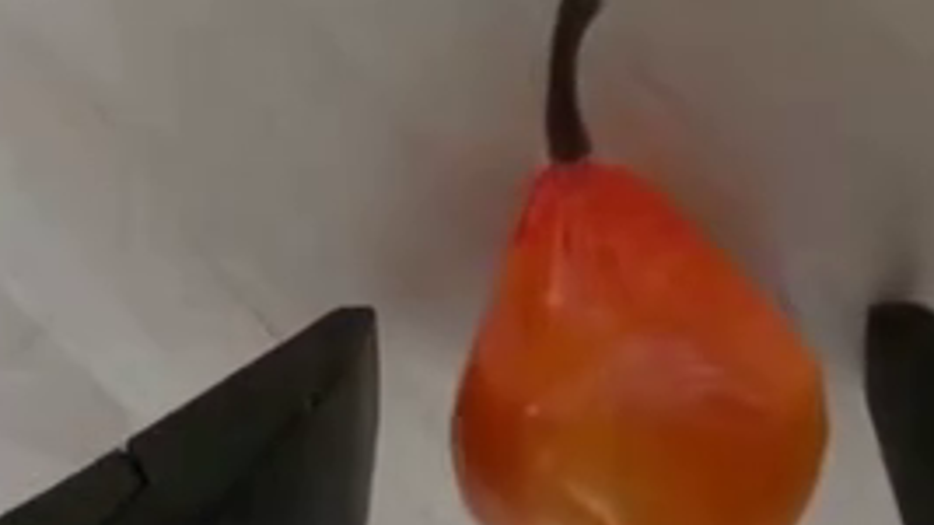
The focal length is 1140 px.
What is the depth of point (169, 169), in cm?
10.6
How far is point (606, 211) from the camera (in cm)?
9.1
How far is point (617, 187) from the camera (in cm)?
9.5
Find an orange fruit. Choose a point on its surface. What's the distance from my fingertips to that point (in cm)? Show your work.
Where the fingertips would meet: pixel (621, 351), depth ≈ 10.9 cm
Orange fruit: pixel (641, 390), depth ≈ 8.5 cm
Forward = object depth - fingertip depth = 8.5 - 10.9 = -2.4 cm
Right of the fingertips ≈ -0.1 cm
Down from the fingertips ≈ -0.1 cm
Total distance = √(forward² + right² + down²) = √((-2.4)² + (-0.1)² + (-0.1)²) = 2.4 cm
